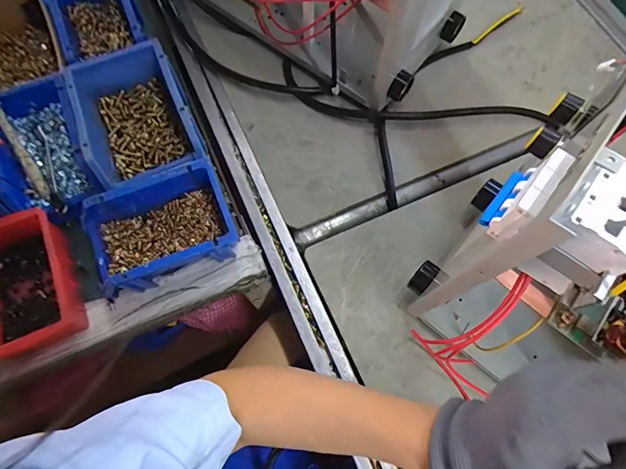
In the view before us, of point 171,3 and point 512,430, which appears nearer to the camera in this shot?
point 512,430

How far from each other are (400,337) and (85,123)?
18.07 inches

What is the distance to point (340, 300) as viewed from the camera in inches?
18.46

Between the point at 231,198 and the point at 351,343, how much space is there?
23.8cm

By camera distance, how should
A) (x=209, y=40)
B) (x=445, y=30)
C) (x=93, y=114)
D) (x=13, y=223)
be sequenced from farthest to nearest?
(x=209, y=40), (x=445, y=30), (x=93, y=114), (x=13, y=223)

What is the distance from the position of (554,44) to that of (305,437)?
2.217 ft

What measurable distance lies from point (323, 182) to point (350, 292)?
0.500 feet

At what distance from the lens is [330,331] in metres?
0.457

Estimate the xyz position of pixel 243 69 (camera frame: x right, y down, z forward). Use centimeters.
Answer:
(-11.8, -27.8, 63.9)

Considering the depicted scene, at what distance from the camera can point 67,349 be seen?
0.420 metres

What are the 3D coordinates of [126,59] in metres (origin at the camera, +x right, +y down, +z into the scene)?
(-0.237, -0.222, 0.480)

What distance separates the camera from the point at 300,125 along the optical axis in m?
0.526

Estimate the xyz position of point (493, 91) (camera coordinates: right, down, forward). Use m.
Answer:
(0.272, -0.215, 0.569)

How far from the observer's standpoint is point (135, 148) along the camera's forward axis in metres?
0.478

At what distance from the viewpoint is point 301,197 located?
508mm

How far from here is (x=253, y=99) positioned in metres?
0.555

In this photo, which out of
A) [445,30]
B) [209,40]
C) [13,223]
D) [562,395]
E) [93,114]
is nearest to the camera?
[562,395]

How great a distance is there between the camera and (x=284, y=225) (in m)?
0.502

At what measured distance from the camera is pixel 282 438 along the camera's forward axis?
0.311m

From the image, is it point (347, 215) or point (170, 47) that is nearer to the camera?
point (347, 215)

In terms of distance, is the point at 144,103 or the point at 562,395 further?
the point at 144,103

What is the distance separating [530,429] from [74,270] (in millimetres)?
472

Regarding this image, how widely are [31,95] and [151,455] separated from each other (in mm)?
463
